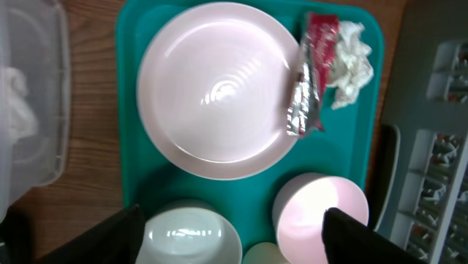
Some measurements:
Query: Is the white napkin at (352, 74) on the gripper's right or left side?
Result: right
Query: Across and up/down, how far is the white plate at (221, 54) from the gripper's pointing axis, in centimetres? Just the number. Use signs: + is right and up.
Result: (-1.4, 3.5)
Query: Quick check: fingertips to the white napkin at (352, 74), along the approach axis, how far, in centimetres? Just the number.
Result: 20.8
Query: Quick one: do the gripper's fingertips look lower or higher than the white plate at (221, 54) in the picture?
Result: lower
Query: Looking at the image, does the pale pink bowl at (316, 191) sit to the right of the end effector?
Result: yes
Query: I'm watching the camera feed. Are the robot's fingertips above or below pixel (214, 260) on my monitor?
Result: above
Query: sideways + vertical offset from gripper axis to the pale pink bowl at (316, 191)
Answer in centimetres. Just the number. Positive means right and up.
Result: (11.0, -13.8)
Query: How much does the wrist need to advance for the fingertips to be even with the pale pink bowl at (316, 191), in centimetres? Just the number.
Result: 18.0
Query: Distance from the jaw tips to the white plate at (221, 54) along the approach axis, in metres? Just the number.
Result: 0.197
